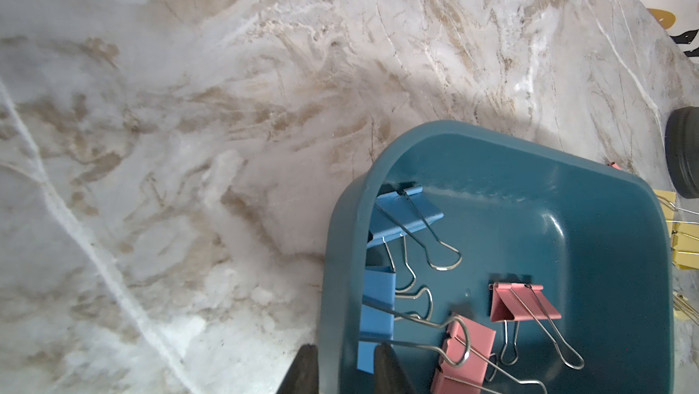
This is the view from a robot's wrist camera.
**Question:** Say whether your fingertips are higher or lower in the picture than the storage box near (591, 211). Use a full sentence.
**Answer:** In the picture, the fingertips appear lower than the storage box near (591, 211).

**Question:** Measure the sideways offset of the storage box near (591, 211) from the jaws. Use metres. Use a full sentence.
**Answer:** The lateral shift required before the jaws line up with the storage box near (591, 211) is 0.182 m to the right.

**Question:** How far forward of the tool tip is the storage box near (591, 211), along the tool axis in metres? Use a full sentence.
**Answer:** To be level with the storage box near (591, 211), the gripper must still advance 0.115 m.

